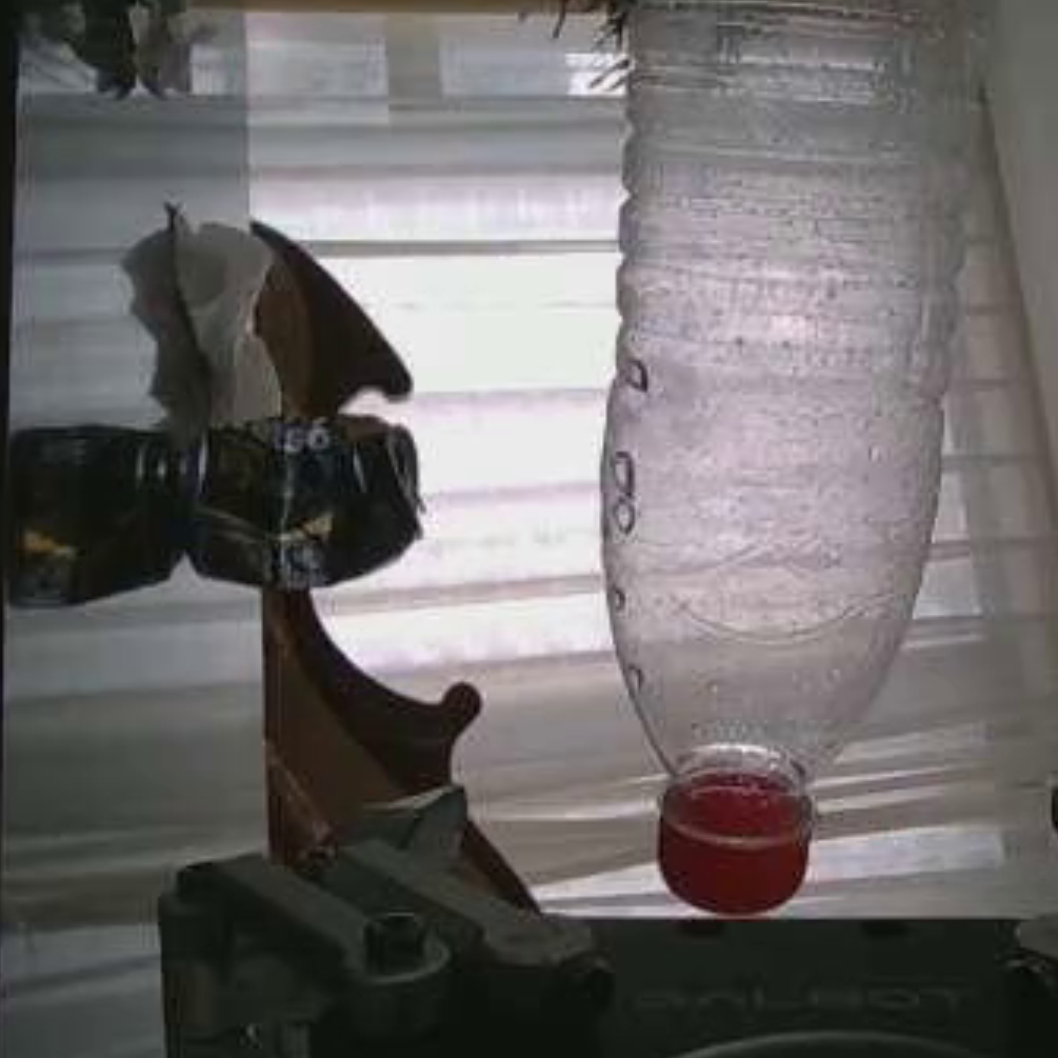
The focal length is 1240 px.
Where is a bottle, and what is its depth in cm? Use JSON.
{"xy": [279, 503], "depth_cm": 52.2}
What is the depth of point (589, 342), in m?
2.762
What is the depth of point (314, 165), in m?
2.767
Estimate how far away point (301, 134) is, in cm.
278.1
